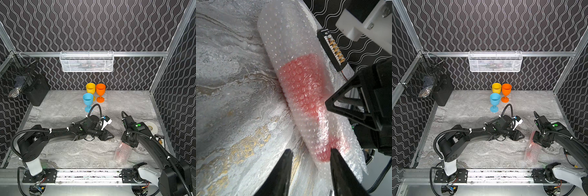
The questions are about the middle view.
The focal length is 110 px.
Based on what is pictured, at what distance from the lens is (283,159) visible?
8.3 centimetres

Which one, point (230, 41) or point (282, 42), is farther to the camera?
point (230, 41)

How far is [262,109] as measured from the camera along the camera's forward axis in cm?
20.1

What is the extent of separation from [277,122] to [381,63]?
0.176 m

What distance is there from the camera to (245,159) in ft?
0.566

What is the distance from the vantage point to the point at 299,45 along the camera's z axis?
0.579 feet

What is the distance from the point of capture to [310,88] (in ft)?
0.574

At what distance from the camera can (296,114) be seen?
0.198 m

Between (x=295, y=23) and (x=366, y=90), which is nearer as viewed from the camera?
(x=366, y=90)

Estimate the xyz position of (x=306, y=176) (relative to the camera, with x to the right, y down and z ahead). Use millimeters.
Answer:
(24, 136, 210)

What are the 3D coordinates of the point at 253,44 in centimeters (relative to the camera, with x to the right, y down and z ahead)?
(-7.5, -9.6, 22.4)

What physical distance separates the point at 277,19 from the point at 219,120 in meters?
0.163

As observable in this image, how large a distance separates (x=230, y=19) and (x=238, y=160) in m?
0.218

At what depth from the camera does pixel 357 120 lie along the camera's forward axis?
142mm

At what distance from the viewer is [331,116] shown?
174 mm

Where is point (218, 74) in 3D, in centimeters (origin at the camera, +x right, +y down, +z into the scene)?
(-10.7, -3.2, 18.3)

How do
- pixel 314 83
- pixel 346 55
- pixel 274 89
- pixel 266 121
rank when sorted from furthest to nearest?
pixel 346 55, pixel 274 89, pixel 266 121, pixel 314 83

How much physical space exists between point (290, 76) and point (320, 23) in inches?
14.79

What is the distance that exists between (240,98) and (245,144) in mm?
65

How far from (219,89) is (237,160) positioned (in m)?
0.095

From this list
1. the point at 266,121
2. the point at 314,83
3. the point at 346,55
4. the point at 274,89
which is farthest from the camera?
the point at 346,55

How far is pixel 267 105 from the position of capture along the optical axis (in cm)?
20.8
